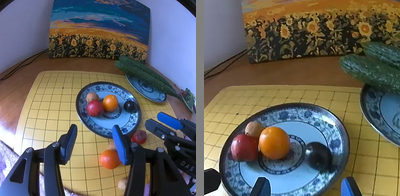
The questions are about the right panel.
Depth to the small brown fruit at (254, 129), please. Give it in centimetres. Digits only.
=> 21.5
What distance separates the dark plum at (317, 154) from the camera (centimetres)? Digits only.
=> 16.9
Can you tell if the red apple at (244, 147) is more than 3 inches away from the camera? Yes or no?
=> yes
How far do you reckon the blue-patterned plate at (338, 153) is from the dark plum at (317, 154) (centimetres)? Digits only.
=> 2.8
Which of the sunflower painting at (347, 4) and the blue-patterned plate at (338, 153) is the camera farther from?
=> sunflower painting
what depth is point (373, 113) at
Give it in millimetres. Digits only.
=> 221
